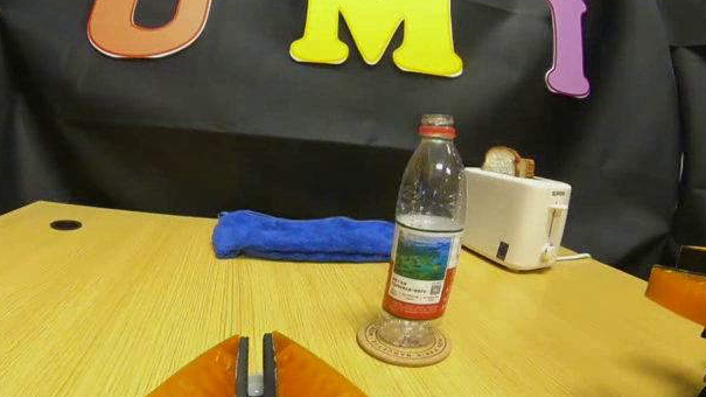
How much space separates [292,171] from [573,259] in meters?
0.590

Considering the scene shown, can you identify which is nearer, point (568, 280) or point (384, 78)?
point (568, 280)

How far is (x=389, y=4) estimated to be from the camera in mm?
656

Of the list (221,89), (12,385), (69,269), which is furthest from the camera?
(221,89)

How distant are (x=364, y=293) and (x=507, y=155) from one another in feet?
1.245

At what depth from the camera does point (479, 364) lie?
0.283m

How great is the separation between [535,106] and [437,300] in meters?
0.635

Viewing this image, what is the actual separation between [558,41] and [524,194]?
1.587 ft

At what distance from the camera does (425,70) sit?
2.237ft

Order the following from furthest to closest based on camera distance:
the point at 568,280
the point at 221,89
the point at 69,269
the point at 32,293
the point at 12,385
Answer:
the point at 221,89, the point at 568,280, the point at 69,269, the point at 32,293, the point at 12,385

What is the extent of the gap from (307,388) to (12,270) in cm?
38.8

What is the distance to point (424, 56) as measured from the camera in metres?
0.678

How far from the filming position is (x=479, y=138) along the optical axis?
716 mm

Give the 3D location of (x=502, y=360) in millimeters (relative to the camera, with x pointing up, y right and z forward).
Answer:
(-161, 144, 290)

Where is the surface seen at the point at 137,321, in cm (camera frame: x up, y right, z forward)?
(-12.4, -17.8, 26.5)

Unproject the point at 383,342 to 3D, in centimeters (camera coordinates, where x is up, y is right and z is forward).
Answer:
(-13.8, 3.2, 29.9)

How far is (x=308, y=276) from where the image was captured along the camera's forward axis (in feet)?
1.494

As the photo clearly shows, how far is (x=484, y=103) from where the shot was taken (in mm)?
706

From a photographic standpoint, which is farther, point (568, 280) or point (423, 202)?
point (568, 280)

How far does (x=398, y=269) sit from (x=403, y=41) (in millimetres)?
558

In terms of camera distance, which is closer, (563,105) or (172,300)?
(172,300)

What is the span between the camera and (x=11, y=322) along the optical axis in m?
0.191

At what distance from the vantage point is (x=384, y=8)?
2.152 ft
